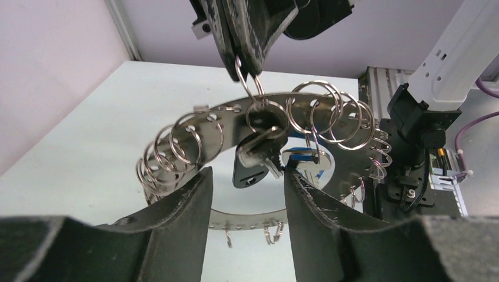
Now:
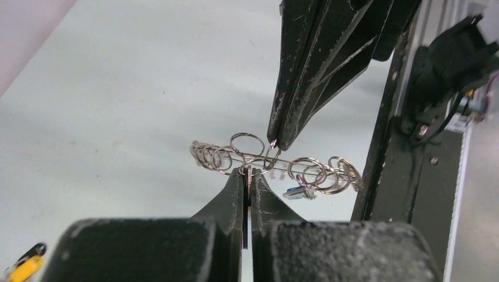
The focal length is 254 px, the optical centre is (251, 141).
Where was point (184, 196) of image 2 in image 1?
out of view
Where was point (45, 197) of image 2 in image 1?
out of view
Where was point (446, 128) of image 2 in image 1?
[434, 188]
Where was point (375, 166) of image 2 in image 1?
hidden
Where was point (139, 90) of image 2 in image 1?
[112, 192]
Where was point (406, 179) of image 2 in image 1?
hidden
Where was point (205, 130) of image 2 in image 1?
hidden
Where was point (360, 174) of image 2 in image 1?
hidden
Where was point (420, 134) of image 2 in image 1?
[410, 197]
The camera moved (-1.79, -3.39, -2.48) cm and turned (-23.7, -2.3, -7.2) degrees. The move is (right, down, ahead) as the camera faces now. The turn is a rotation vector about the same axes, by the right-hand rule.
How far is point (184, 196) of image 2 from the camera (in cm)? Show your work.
In image 1: out of view, so can't triangulate
Estimated depth ≈ 42.7 cm
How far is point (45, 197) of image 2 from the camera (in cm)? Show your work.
In image 1: out of view, so can't triangulate
Estimated depth ≈ 43.4 cm
